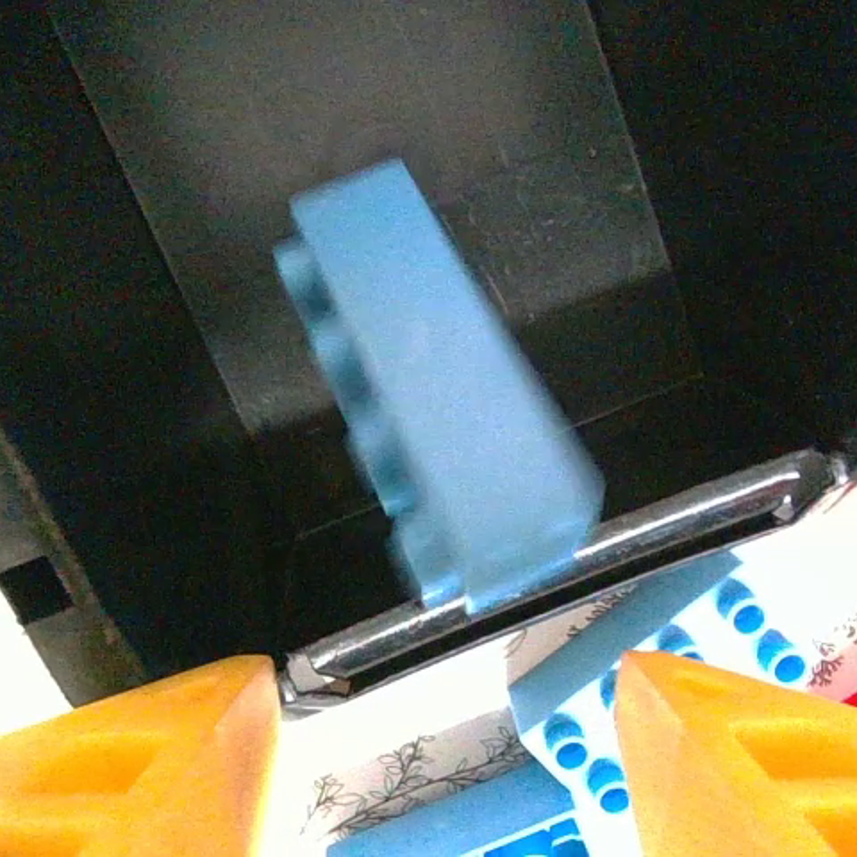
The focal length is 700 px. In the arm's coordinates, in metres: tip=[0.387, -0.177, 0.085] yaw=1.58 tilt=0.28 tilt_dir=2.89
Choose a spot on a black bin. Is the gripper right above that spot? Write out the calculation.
Black bin: at (715, 215)
Spot straight below the gripper: (436, 606)
Offset right in the picture ≈ 0.052 m
Offset up in the picture ≈ 0.065 m
Picture right, in the arm's axes = (cos(yaw), sin(yaw)) = (cos(1.58), sin(1.58)) = (-0.009, 1.000)
Picture up, in the arm's axes = (-sin(yaw), cos(yaw)) = (-1.000, -0.009)
Move = offset right × picture right + offset up × picture up = 0.052 × (-0.009, 1.000) + 0.065 × (-1.000, -0.009) = (-0.065, 0.051) m
Goal = tip + move = (0.387, -0.177) + (-0.065, 0.051) = (0.322, -0.126) m
Distance to move = √((-0.065)² + 0.051²) = 0.083 m
Lined up (within 0.02 m)? 0.083 ≥ 0.02, so no
